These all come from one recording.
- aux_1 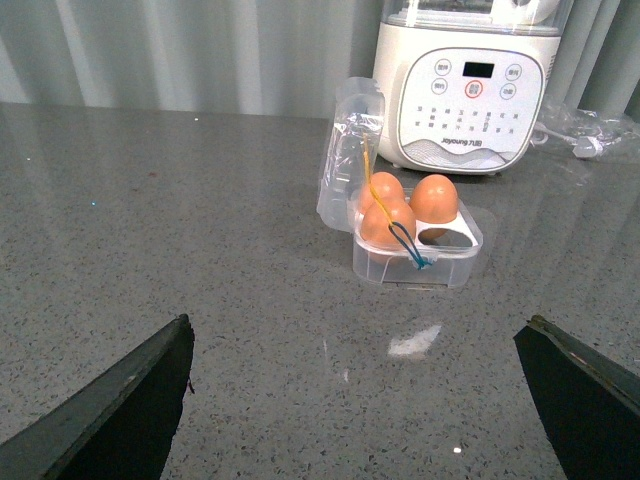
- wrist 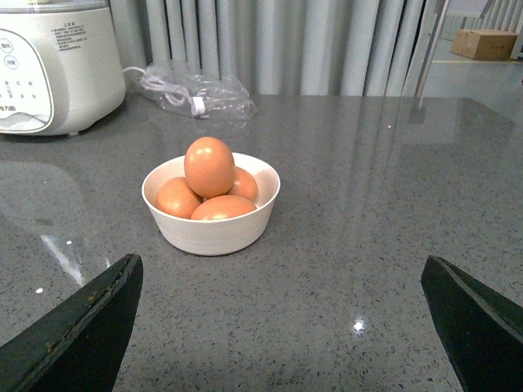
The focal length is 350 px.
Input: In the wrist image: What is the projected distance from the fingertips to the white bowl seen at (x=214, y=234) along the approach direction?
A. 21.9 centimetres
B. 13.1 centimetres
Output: B
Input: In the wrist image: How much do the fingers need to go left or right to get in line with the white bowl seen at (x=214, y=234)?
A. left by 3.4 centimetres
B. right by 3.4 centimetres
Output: A
